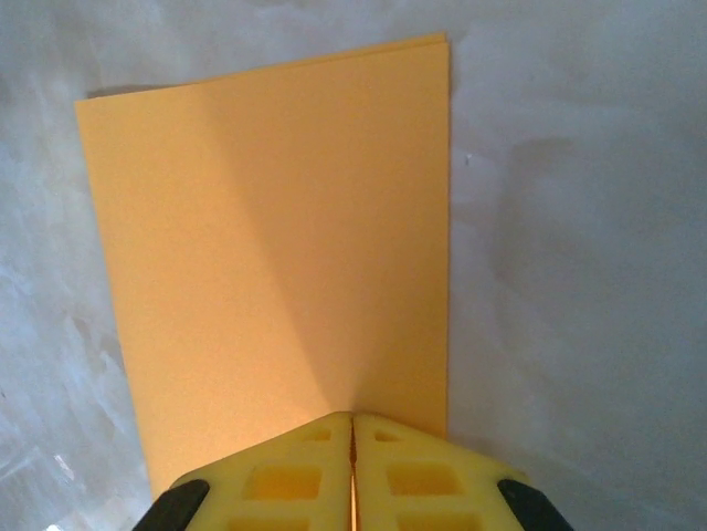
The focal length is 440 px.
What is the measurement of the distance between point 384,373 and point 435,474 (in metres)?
0.021

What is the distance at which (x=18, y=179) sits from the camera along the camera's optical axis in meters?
0.146

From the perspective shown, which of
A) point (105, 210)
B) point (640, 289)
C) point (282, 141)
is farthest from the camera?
point (105, 210)

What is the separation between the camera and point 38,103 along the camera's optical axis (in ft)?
0.413

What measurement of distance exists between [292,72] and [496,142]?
0.039 meters

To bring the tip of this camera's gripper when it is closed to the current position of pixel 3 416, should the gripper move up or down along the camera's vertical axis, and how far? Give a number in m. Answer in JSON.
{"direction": "down", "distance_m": 0.041}

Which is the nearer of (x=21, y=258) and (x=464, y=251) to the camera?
(x=464, y=251)

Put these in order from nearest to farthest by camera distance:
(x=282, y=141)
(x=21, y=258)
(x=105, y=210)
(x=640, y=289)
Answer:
(x=640, y=289) < (x=282, y=141) < (x=105, y=210) < (x=21, y=258)

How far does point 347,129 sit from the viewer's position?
0.075m

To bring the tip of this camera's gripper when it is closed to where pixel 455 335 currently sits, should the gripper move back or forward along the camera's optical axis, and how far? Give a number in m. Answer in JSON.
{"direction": "back", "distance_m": 0.018}

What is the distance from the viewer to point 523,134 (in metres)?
0.061

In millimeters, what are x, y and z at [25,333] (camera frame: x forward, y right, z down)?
(179, -136, 26)

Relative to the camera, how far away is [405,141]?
0.070m

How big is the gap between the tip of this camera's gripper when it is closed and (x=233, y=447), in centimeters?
4.5

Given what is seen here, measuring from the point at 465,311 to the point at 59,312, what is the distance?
0.497 feet

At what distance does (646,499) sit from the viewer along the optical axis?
66 millimetres

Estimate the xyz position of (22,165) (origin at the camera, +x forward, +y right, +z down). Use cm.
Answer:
(14.1, -10.9, -3.4)

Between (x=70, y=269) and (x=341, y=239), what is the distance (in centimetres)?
11.1

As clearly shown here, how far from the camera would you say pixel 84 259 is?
0.447 feet

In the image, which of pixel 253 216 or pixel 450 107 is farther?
pixel 253 216

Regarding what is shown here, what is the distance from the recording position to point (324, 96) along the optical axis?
0.076 metres

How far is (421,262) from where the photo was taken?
0.075 m

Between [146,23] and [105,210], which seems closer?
[146,23]

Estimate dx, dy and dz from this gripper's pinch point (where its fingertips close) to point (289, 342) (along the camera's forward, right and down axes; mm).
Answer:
(3, -15, -19)

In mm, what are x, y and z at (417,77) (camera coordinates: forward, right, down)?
(67, 10, -30)

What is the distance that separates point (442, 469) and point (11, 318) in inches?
7.70
